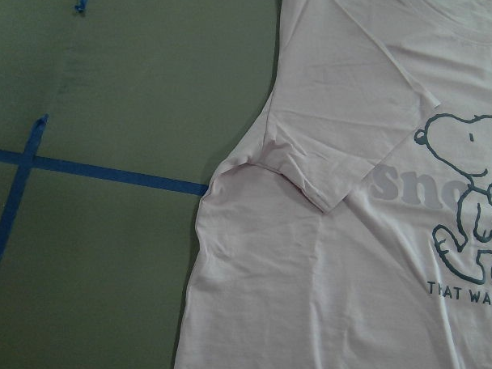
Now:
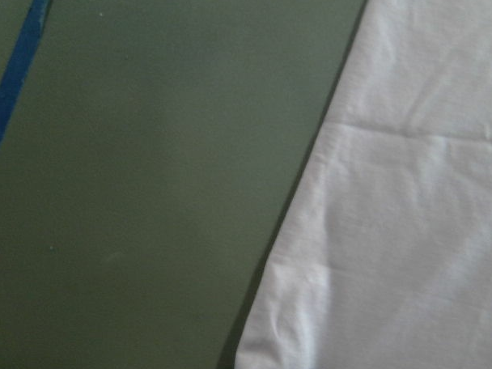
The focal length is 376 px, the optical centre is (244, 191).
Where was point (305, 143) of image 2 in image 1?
out of view
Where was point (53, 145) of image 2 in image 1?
out of view
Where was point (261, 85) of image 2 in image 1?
out of view
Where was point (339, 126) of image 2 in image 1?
out of view
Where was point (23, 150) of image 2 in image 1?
out of view
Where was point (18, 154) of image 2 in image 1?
out of view
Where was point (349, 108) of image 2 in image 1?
out of view
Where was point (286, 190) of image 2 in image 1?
out of view
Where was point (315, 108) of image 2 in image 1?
out of view
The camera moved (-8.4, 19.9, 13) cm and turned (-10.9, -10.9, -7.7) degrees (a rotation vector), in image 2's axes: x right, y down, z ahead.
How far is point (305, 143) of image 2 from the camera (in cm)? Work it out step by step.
Same point in image 1: out of view, so can't triangulate
Depth by eye: about 15.7 cm
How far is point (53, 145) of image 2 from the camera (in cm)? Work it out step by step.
Same point in image 1: out of view, so can't triangulate
Depth by eye: about 15.9 cm
